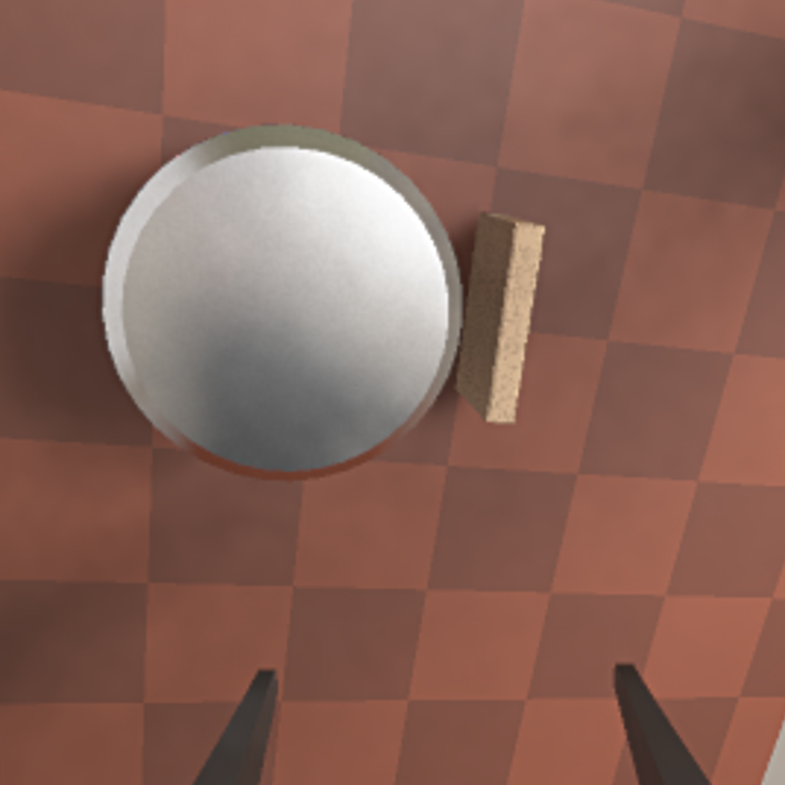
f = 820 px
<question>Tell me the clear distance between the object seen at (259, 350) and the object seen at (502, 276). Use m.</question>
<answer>0.032 m</answer>
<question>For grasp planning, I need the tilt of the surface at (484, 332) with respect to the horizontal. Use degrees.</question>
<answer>89°</answer>
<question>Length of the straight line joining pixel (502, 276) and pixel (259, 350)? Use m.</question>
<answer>0.107 m</answer>
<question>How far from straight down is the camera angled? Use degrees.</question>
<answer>19°</answer>
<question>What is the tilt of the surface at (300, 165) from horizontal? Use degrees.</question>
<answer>1°</answer>
